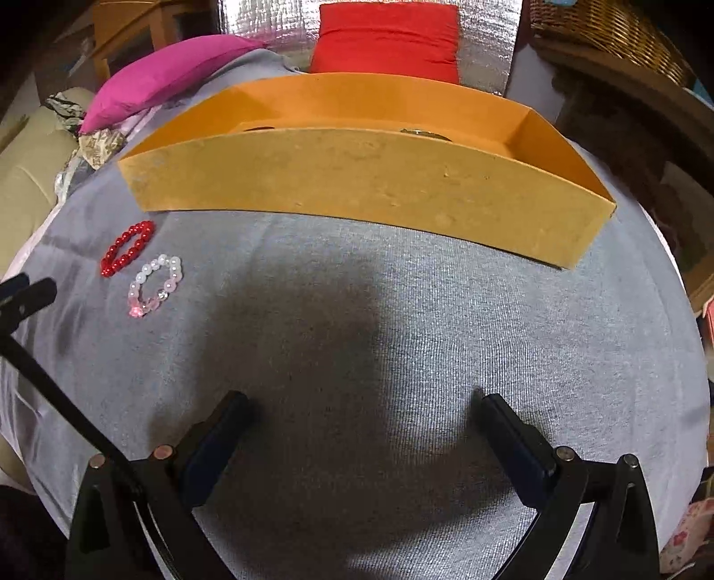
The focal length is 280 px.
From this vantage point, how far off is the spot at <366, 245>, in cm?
roughly 15.1 cm

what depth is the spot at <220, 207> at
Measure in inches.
roughly 6.6 in

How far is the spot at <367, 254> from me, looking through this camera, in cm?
roughly 14.8 cm

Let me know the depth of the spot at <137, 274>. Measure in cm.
roughly 14.7 cm

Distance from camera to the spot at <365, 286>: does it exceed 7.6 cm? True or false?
true

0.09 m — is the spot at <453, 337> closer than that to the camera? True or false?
false

